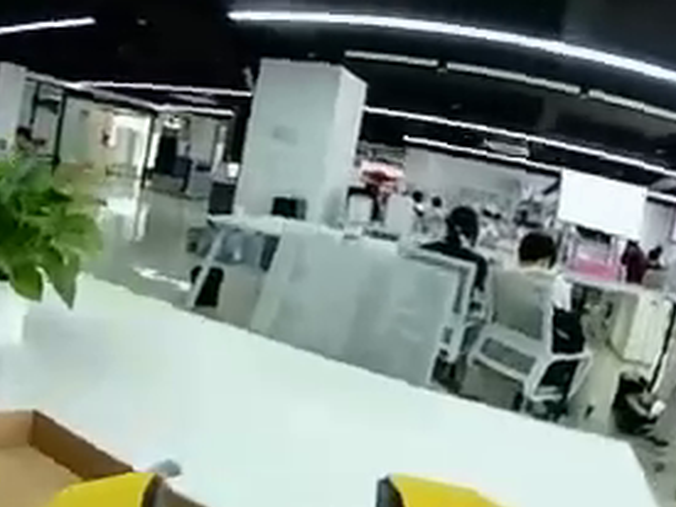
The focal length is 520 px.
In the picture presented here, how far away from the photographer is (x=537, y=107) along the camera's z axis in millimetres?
4985

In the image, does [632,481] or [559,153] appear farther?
[559,153]

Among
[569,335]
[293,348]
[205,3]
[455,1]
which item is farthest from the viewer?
[205,3]

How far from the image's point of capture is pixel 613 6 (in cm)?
270.9

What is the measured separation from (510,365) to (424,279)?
1.51m

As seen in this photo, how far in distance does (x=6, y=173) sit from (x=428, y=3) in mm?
3364

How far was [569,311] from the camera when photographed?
7.661 ft

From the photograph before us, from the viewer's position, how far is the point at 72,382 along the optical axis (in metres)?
0.72

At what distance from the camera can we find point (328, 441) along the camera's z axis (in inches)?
29.60

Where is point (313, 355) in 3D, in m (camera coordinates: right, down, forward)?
(-0.051, 0.226, 1.134)

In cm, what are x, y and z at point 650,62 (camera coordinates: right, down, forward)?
(250.5, -143.5, 332.3)

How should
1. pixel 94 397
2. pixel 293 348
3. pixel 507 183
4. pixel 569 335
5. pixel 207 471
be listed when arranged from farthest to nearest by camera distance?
pixel 507 183 → pixel 569 335 → pixel 293 348 → pixel 94 397 → pixel 207 471

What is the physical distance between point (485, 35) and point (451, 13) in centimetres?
31.2

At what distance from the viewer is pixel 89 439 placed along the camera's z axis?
0.59 m

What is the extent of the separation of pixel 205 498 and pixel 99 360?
40.4 centimetres

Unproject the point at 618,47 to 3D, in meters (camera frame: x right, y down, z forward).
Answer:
(2.188, -1.508, 3.301)

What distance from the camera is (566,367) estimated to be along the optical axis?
238.9 centimetres

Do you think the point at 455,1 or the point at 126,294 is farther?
the point at 455,1

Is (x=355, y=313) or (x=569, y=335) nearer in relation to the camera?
(x=355, y=313)

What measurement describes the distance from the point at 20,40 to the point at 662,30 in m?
5.60

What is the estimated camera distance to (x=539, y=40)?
346.2 cm

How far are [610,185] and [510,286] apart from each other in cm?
115.7

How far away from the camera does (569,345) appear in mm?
2321
